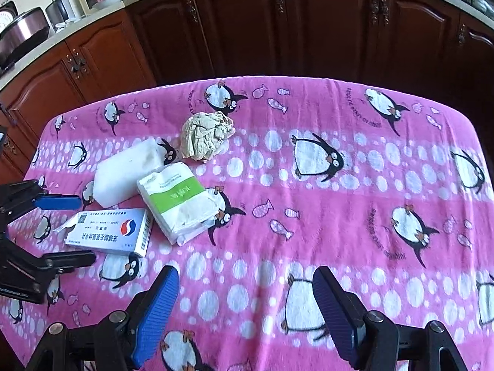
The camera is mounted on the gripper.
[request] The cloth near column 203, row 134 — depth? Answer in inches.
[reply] 9.0 in.
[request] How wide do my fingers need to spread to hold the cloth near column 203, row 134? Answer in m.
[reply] 0.057 m.
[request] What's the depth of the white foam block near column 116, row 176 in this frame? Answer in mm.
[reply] 233 mm.
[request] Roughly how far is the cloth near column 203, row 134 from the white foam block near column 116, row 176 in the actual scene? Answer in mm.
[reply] 111 mm.
